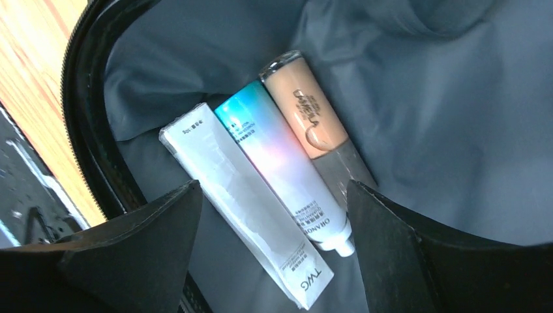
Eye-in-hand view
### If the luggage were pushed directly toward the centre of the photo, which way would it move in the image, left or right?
left

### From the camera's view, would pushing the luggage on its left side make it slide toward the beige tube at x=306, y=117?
no

